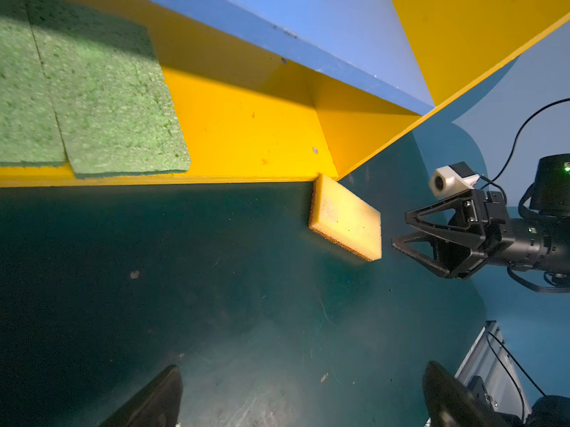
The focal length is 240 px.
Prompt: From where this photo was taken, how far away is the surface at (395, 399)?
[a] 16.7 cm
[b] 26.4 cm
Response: [b]

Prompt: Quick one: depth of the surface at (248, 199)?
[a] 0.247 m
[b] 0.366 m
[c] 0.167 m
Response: [a]

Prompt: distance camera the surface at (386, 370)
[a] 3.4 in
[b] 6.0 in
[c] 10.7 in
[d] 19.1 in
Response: [c]

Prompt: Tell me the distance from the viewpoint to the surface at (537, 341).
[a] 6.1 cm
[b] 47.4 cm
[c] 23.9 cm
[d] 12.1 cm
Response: [b]

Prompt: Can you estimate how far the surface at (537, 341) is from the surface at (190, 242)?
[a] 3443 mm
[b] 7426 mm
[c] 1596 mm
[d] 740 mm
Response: [d]

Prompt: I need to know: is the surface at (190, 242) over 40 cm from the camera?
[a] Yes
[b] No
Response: [b]

